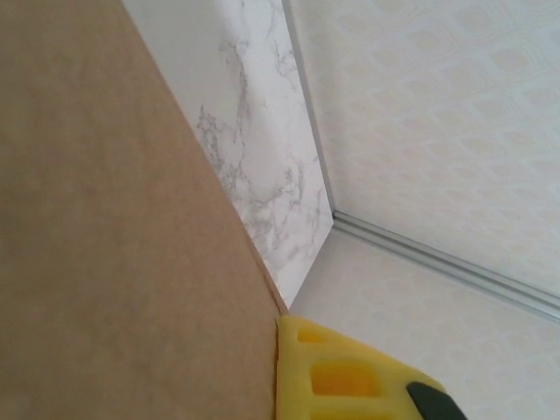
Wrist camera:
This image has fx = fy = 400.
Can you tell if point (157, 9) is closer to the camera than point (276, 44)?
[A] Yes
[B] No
A
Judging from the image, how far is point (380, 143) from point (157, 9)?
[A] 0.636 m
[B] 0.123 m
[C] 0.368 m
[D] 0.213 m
C
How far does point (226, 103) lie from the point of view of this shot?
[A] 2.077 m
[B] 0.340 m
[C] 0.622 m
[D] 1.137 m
B
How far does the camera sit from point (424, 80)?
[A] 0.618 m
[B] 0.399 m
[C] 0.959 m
B
